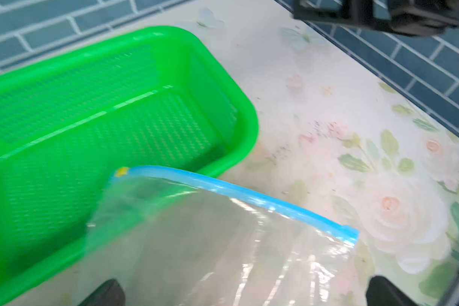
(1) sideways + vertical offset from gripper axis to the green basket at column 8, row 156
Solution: The in-plane displacement from the gripper axis to the green basket at column 8, row 156 amounts to 33.8 centimeters left and 9.7 centimeters down.
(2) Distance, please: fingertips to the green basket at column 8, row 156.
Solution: The fingertips are 43.2 centimeters from the green basket at column 8, row 156.
